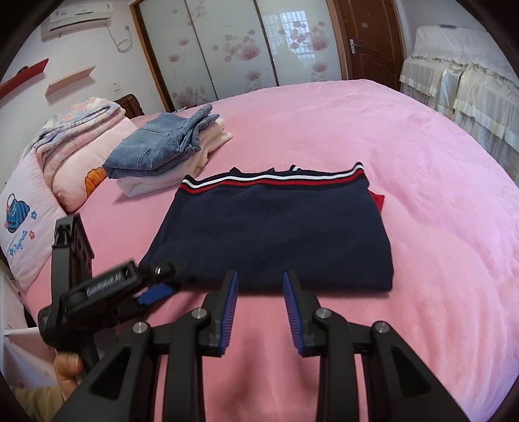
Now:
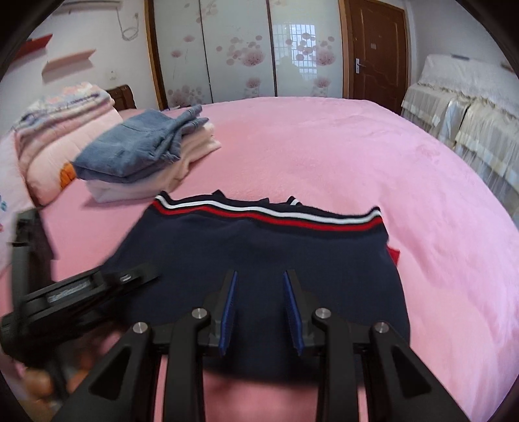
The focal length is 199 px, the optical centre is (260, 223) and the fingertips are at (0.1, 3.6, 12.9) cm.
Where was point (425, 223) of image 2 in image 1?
[410, 175]
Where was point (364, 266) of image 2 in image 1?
[349, 203]
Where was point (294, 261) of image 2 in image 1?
[296, 210]
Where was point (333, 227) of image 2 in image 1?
[326, 182]
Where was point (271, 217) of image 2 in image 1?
[277, 180]
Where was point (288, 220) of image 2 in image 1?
[290, 181]
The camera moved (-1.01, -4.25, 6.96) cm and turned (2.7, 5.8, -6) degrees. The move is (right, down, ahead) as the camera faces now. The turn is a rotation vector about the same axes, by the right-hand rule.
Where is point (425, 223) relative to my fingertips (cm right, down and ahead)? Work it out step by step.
In image 1: (410, 175)
Lens distortion: too large to triangulate
Depth by eye: about 21.8 cm
Right of the camera: about 24.2 cm
Down from the camera: about 0.0 cm
Offset = (right, down, depth) - fingertips = (24.2, 0.0, 21.8) - (0.1, 3.6, 12.9) = (24.1, -3.6, 8.9) cm
Between the fingers? no
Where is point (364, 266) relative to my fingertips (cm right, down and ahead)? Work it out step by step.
In image 1: (349, 203)
Lens distortion: too large to triangulate
Depth by eye: about 16.2 cm
Right of the camera: about 9.5 cm
Down from the camera: about 3.9 cm
Offset = (right, down, depth) - fingertips = (9.5, 3.9, 16.2) - (0.1, 3.6, 12.9) = (9.4, 0.3, 3.3) cm
Between the fingers? no
